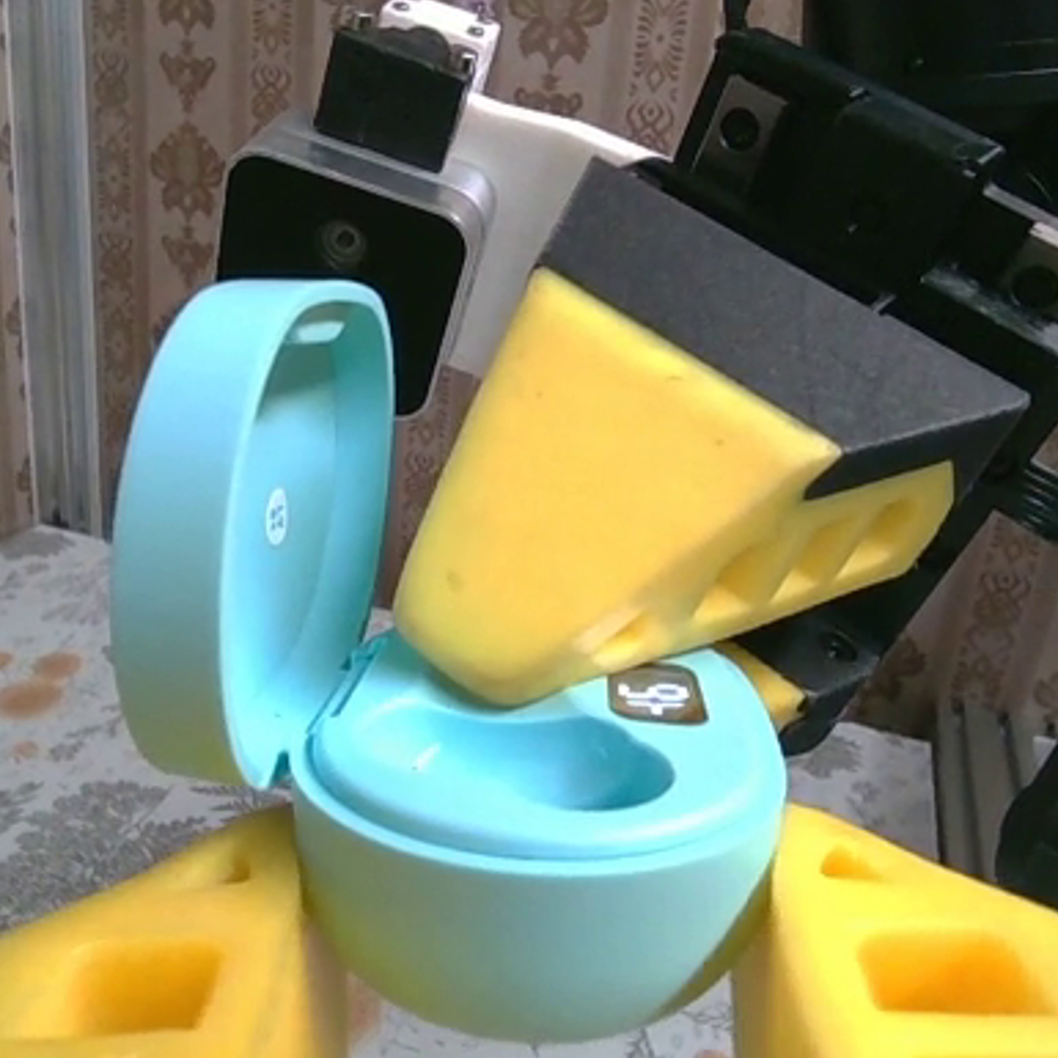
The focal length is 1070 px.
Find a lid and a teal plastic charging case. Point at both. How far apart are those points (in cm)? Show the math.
Lid: pixel (210, 614), depth ≈ 7.0 cm
Teal plastic charging case: pixel (545, 869), depth ≈ 6.9 cm
Offset in the image plane ≈ 2.7 cm
Depth offset = 7.0 − 6.9 = 0.1 cm
Straight-line distance = √(offset in the image plane² + depth offset²) = √(2.7² + 0.1²) = 2.7 cm
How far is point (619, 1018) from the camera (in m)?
0.075
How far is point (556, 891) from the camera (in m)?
0.069
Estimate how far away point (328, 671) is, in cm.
10.1
